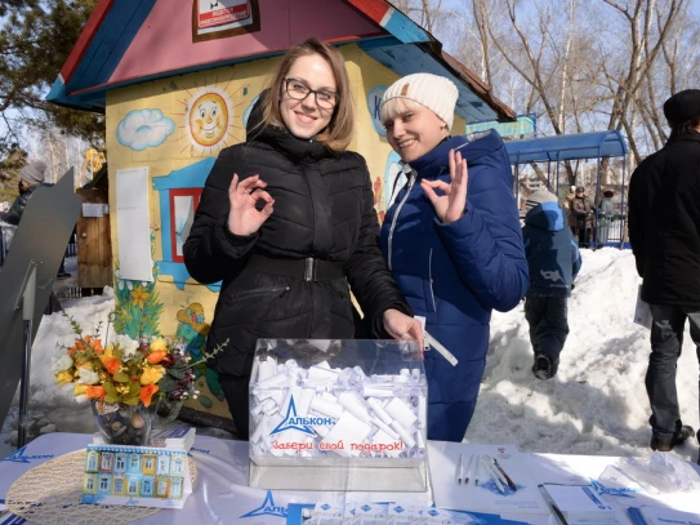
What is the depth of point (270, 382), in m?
1.389
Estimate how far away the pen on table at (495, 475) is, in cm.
153.2
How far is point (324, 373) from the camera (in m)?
1.407
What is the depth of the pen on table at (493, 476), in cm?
151.9
